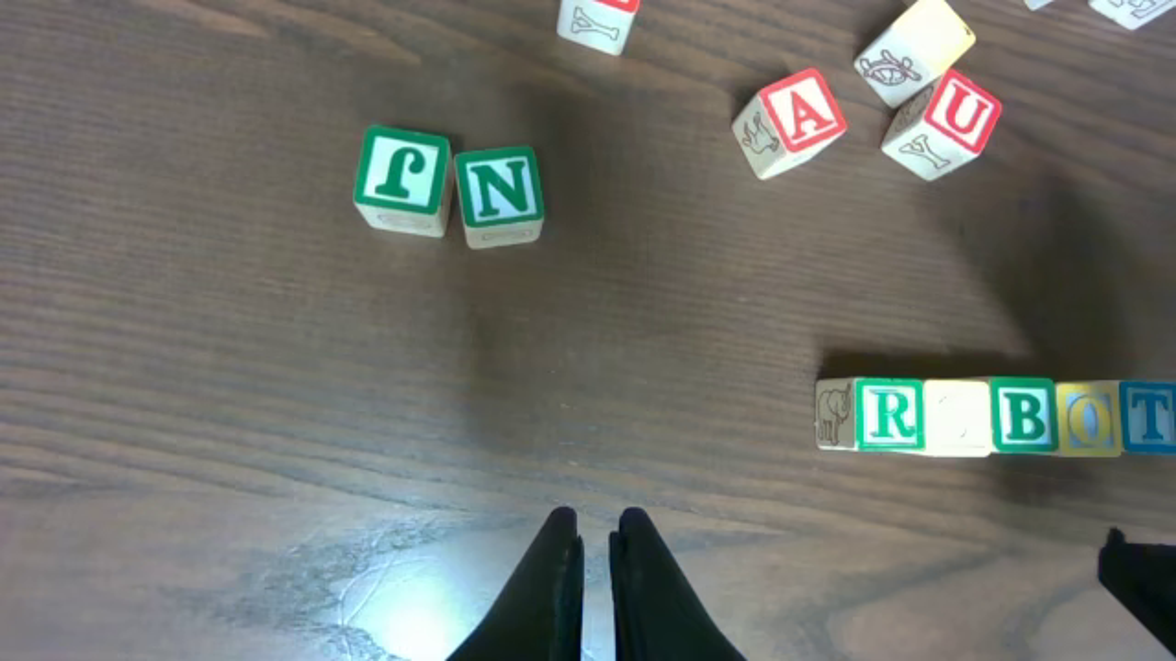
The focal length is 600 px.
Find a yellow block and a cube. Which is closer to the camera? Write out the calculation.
Yellow block: pixel (1088, 401), depth ≈ 24.3 cm
Cube: pixel (500, 193), depth ≈ 21.7 cm
Comparison: 21.7 < 24.3
Closer to the camera: cube
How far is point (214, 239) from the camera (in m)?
0.229
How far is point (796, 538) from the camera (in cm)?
25.0
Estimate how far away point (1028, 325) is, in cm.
27.8
